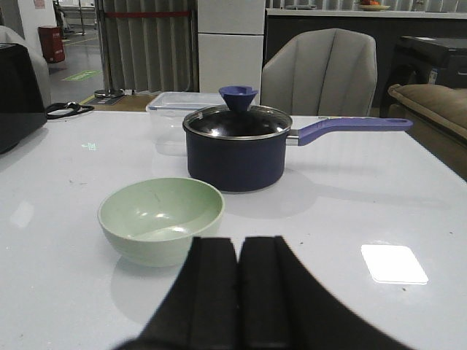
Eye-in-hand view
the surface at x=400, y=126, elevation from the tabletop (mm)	100
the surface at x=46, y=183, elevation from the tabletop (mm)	0
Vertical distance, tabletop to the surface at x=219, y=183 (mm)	15
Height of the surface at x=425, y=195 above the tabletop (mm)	0
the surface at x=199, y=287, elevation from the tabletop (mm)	201
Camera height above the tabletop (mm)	264
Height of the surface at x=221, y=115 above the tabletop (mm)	97
